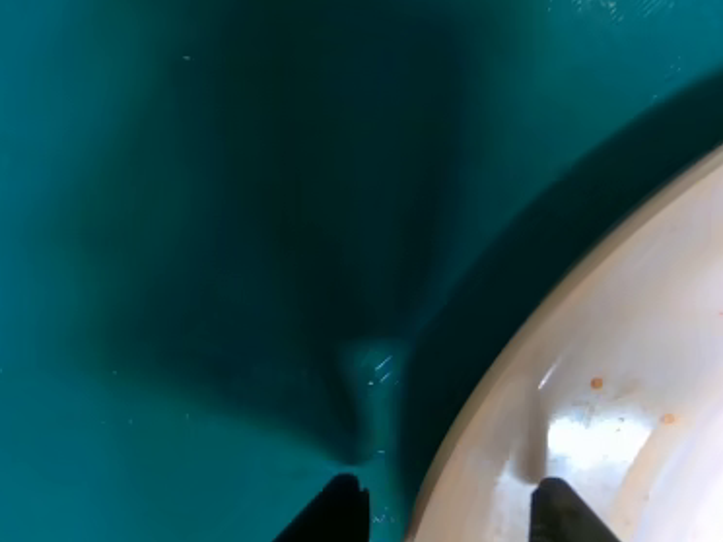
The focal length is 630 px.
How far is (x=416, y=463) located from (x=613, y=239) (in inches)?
1.82

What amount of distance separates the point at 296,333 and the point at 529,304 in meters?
0.035

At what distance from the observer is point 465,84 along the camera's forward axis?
0.081m

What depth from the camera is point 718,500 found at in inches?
3.83

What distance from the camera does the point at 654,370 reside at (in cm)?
9.0

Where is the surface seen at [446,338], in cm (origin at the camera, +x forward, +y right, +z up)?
(9.3, 1.3, -1.0)

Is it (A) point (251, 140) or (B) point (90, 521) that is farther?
(B) point (90, 521)

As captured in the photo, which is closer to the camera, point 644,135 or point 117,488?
point 644,135

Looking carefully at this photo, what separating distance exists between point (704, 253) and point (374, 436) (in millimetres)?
56

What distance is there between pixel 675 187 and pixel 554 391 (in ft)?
0.113

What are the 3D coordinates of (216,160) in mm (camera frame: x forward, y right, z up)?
(88, -19, 15)

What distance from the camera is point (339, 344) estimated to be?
0.095 metres

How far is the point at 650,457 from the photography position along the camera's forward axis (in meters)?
0.095

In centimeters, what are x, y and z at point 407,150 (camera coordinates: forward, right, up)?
(8.5, 0.6, 1.6)

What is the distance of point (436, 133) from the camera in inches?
3.28

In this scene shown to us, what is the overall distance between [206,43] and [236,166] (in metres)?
0.016

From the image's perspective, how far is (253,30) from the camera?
0.081m

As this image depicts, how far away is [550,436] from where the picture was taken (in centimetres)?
9.4

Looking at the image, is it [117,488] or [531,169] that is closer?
[531,169]

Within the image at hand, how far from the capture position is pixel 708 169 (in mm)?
80
